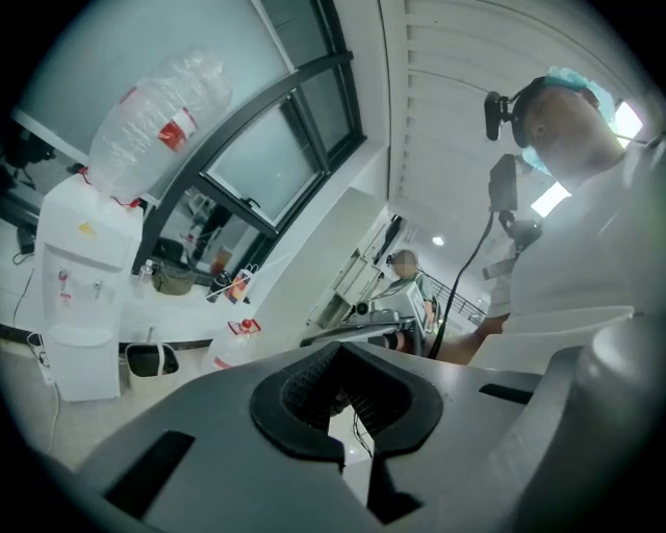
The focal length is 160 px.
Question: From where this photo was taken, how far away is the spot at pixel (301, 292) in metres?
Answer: 1.29

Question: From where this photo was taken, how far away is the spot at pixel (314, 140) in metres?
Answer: 1.10

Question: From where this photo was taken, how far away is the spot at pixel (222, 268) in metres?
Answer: 1.36

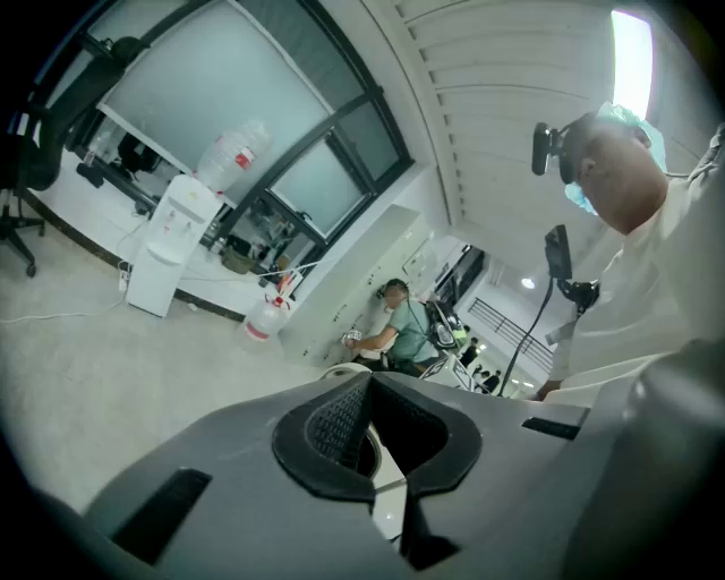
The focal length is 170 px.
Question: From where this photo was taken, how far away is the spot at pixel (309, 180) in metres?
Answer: 1.41

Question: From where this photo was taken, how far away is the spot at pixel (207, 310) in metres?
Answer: 1.12

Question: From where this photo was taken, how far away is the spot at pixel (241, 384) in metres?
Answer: 1.02

